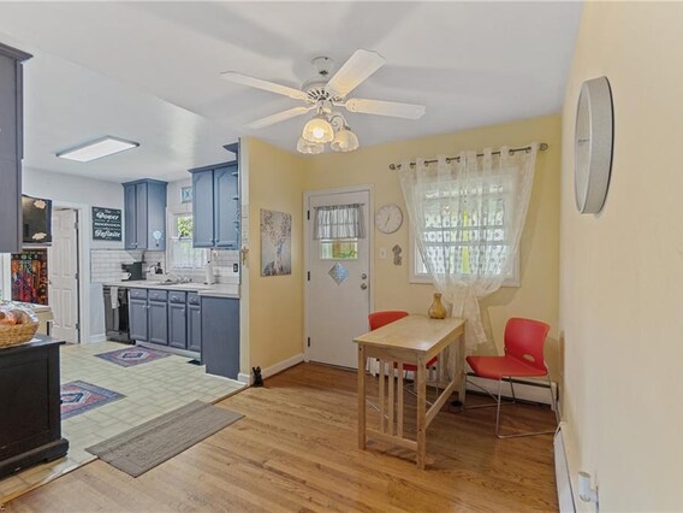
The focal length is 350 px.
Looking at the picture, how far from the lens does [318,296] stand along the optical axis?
4.16 metres

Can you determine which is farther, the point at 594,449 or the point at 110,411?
the point at 110,411

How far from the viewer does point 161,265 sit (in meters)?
5.75

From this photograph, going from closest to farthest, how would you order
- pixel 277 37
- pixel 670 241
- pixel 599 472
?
1. pixel 670 241
2. pixel 599 472
3. pixel 277 37

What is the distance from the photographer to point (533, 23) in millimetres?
1784

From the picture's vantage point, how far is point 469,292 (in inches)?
123

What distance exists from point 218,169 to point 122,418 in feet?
9.60

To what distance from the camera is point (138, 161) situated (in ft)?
14.6

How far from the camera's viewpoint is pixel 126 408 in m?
3.01

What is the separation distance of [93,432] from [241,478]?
133 cm

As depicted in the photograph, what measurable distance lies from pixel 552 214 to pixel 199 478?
3220mm

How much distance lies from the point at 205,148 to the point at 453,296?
10.2 ft

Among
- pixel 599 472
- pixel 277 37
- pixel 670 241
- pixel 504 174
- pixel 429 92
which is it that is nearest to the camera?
pixel 670 241

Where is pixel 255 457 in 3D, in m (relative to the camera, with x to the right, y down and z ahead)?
(-0.55, 1.29, 2.28)

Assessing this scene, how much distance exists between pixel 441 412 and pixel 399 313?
88 centimetres

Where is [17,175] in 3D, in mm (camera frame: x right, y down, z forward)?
(-1835, -460, 2041)

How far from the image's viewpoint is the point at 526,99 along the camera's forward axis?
2.67 m

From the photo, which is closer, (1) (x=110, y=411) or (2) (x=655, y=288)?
(2) (x=655, y=288)

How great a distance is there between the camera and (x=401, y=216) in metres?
3.63

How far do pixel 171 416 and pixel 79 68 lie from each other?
255 cm

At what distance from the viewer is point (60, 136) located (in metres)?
3.49

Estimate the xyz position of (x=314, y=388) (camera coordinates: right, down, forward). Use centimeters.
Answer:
(-26, 127, 342)

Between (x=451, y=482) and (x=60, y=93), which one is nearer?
(x=451, y=482)
